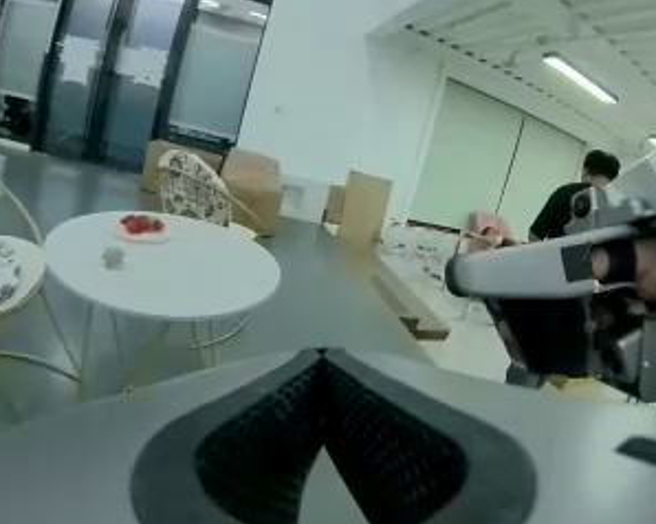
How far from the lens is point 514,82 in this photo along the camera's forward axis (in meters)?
4.00

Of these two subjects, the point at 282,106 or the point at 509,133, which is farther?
the point at 509,133

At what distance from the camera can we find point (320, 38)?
317.9 centimetres

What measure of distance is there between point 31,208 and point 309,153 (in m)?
2.79

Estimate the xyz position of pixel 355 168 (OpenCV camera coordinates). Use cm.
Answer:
(33.8, -111.3, 387.5)

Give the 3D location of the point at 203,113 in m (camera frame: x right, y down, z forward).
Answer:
(-1.444, -1.676, 3.423)

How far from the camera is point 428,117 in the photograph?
386.6 centimetres

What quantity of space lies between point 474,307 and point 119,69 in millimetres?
4712

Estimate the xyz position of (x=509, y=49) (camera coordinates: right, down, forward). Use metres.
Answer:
(2.098, -2.295, 3.002)

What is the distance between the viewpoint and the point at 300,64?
3.26m

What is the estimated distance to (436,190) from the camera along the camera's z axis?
441.7 centimetres

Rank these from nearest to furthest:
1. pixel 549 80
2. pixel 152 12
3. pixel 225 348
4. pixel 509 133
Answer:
pixel 225 348
pixel 152 12
pixel 549 80
pixel 509 133

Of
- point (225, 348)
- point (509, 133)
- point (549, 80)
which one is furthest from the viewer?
point (509, 133)

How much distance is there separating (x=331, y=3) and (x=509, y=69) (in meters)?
2.58

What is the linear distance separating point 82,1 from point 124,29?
0.68 meters

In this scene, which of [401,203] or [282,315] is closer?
[282,315]

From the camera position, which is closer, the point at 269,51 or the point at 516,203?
the point at 269,51

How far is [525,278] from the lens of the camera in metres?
0.18

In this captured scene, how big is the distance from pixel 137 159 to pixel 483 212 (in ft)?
15.83

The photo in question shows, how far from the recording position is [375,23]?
316.9 cm

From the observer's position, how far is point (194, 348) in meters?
1.40

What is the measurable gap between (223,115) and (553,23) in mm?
3431

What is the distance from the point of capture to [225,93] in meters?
3.39
